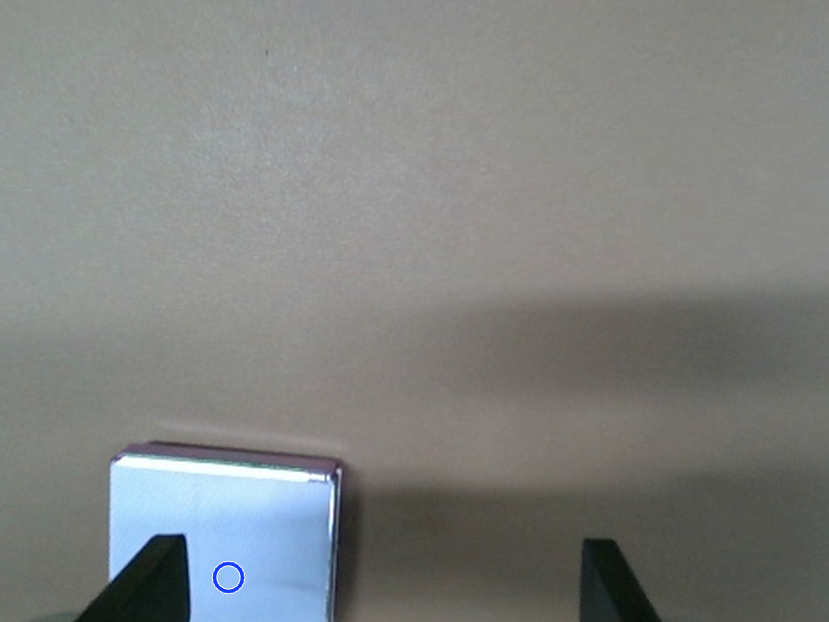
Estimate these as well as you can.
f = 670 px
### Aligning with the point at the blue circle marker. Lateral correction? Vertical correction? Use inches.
Left by 2.2 in and down by 1.2 in

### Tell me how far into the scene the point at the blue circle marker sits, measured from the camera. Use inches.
8.4 in

